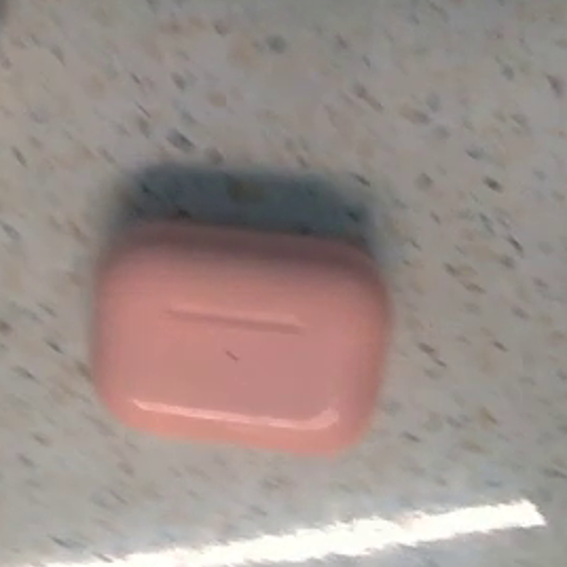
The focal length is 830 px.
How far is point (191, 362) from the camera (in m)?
0.161
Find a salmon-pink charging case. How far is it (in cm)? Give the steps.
Location: (242, 337)
Endpoints: (95, 319), (381, 354)
Apparent span = √((381 − 95)² + (354 − 319)²) = 288 px
Actual span ≈ 5.6 cm
Distance = focal length × actual span / apparent span = 830 × 5.6 / 288 = 16.1 cm
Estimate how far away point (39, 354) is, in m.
0.187
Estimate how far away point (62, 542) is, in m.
0.194
